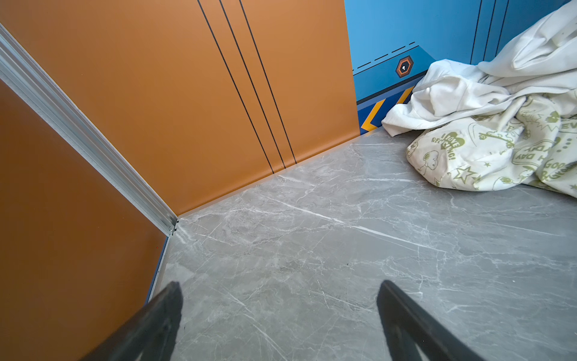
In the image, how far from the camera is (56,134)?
0.397 metres

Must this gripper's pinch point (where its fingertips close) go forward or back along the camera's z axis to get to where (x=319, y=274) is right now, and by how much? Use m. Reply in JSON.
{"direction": "forward", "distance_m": 0.228}

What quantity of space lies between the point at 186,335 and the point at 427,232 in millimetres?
410

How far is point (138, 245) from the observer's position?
493mm

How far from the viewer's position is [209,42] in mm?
412

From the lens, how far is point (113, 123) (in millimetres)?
454

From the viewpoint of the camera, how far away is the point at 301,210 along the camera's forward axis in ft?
1.427

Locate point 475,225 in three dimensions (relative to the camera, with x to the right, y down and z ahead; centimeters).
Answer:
(28.3, 6.7, 29.5)

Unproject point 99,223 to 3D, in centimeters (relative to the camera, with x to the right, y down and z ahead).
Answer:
(-37.8, 9.0, 41.8)

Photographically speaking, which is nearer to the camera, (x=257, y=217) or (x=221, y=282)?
(x=221, y=282)

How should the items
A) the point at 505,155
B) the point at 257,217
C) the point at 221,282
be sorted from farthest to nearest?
1. the point at 257,217
2. the point at 221,282
3. the point at 505,155

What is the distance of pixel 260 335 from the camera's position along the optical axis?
290mm

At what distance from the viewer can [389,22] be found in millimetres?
455

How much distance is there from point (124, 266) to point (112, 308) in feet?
0.255

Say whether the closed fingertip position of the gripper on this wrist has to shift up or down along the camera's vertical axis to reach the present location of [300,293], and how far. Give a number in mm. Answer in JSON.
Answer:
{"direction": "down", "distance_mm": 117}

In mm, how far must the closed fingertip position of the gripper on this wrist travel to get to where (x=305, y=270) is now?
262

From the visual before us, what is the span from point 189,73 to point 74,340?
47.8cm

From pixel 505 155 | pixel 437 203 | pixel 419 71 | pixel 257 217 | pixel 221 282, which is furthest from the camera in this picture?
pixel 419 71

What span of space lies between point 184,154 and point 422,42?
0.648 meters

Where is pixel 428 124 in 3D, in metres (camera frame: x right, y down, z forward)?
(0.278, -0.093, 0.384)

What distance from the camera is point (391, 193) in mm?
384

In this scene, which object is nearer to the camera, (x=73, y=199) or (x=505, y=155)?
(x=505, y=155)

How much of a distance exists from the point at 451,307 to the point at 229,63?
52.7 cm

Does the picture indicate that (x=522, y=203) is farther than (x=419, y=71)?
No

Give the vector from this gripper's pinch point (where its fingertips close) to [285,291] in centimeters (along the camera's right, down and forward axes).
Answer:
(0.7, 11.9, 22.7)

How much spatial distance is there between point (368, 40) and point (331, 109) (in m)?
0.160

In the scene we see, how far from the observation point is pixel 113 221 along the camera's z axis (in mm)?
451
